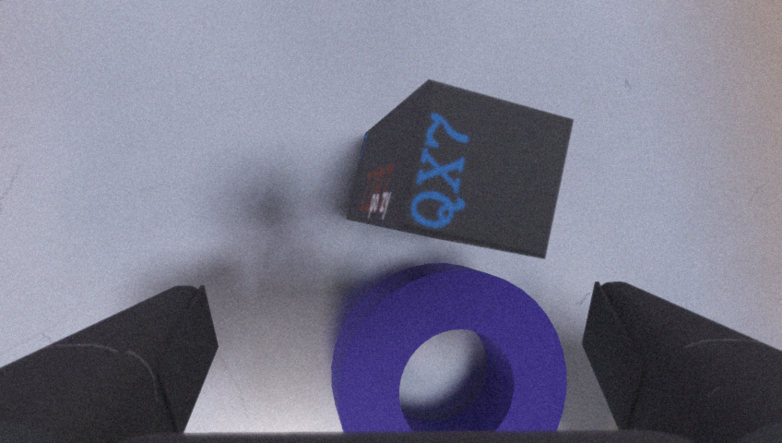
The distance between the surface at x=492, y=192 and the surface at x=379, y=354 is 0.065 m.
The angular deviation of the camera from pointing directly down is 12°.
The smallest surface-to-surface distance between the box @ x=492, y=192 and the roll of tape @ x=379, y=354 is 0.007 m.
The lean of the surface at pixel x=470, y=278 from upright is 90°.
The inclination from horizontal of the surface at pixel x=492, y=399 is 90°.
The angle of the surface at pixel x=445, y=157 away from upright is 90°.
